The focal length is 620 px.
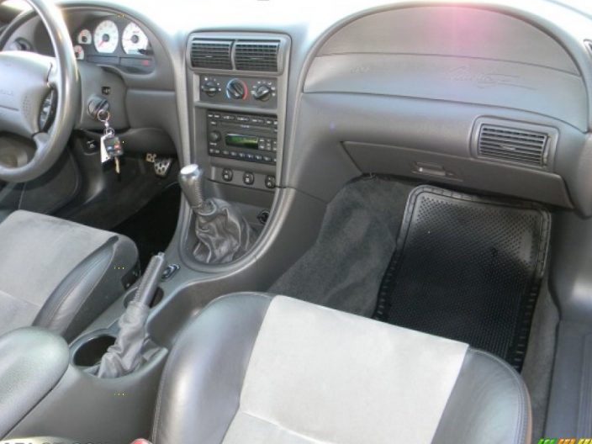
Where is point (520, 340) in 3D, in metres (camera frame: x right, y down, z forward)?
(0.75, 0.40, 2.07)

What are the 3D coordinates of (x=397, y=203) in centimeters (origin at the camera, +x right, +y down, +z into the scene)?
(41, -8, 250)

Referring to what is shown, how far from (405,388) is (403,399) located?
2 centimetres

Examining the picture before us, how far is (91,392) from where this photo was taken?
4.24ft

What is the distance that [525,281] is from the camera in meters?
2.21

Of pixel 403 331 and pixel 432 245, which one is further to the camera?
pixel 432 245

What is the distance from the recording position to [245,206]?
2329 millimetres

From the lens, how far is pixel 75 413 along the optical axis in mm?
1239

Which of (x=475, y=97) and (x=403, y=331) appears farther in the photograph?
(x=475, y=97)

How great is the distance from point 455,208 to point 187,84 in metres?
1.12

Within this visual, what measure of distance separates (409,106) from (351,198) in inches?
27.1

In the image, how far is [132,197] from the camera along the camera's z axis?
2879mm

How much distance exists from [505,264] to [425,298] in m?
0.32

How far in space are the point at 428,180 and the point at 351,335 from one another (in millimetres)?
971

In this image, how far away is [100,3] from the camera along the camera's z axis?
7.25 feet

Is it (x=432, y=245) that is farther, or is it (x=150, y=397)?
(x=432, y=245)

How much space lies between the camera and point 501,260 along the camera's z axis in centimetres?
228

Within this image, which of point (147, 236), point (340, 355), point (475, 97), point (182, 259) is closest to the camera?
point (340, 355)

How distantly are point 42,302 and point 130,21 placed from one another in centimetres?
106

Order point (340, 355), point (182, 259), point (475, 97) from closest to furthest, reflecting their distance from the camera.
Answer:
point (340, 355) → point (475, 97) → point (182, 259)

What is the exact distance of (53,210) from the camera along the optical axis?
8.74 ft

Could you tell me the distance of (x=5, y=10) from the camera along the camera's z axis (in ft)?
8.10

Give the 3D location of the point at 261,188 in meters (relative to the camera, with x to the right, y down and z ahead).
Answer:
(-0.13, -0.12, 2.22)
